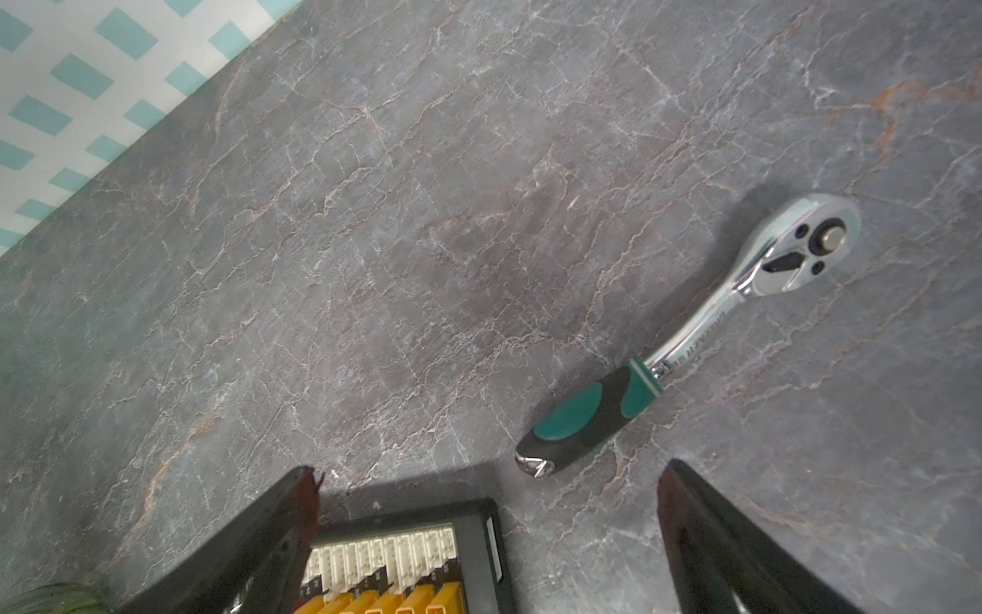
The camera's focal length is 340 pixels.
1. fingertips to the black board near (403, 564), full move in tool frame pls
left 0.035 meters; down 0.073 meters; forward 0.021 meters
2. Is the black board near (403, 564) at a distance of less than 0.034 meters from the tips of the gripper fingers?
no
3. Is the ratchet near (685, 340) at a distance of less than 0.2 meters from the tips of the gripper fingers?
yes
